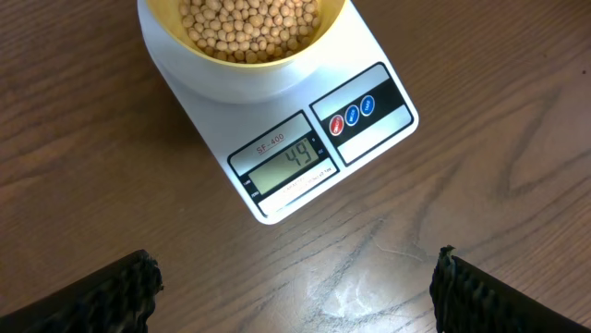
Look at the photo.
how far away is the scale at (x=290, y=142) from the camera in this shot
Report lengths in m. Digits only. 0.225
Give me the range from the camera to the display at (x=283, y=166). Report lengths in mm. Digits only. 225
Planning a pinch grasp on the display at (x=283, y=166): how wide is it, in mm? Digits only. 18
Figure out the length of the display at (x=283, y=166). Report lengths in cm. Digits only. 5.2
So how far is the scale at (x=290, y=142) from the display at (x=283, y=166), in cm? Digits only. 1.8
